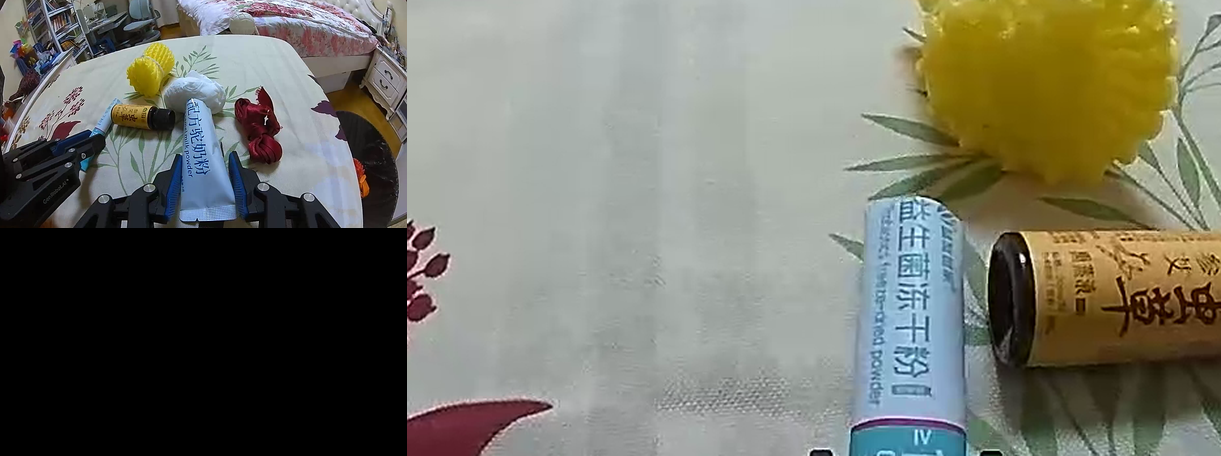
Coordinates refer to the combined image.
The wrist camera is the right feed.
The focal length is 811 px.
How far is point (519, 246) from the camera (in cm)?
15.9
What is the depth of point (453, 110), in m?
0.19
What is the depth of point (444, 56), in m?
0.20
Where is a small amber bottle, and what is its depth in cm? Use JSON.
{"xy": [1149, 301], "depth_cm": 13.1}
